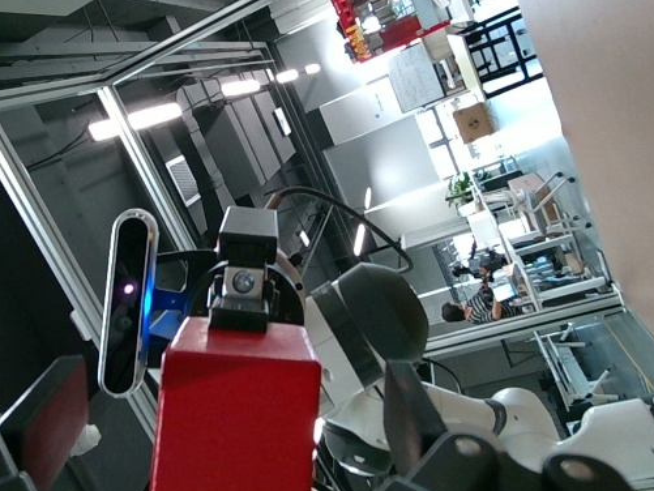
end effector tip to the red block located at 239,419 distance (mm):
15
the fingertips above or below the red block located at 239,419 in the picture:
above
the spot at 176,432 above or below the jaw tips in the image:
below
